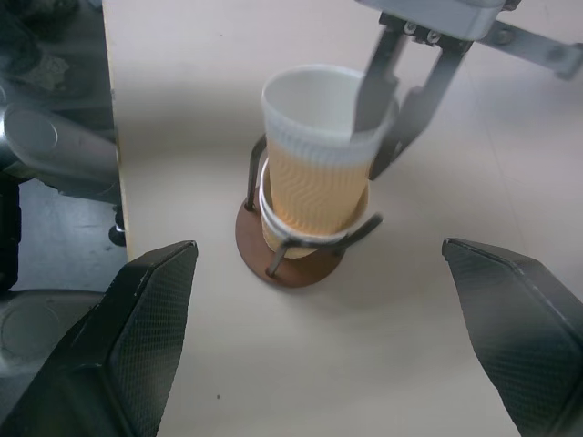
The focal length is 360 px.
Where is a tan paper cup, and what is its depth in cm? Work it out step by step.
Location: (321, 163)
Edges: (266, 127), (369, 168)
Size in the image = √((369 − 266)² + (168 − 127)²) = 111 px
True size ≈ 6.1 cm
Depth = focal length × true size ÷ size in the image = 360 × 6.1 ÷ 111 = 19.8 cm
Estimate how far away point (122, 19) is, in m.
0.361
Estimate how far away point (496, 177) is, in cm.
39.8
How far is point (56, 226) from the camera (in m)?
0.983
